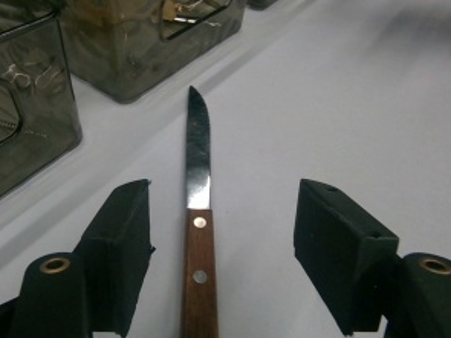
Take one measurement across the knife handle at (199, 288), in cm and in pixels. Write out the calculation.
True size ≈ 1.3 cm
Edges: (184, 288), (214, 288)
Size in pixels = 214 - 184 = 30 px
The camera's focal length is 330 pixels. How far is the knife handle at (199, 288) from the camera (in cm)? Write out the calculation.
Depth = focal length · true size / size in pixels = 330 · 1.3 / 30 = 14.3 cm
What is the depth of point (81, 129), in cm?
20.2
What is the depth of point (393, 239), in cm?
6.7
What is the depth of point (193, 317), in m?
0.13
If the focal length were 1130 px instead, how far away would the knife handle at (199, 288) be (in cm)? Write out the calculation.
Depth = focal length · true size / size in pixels = 1130 · 1.3 / 30 = 49.0 cm
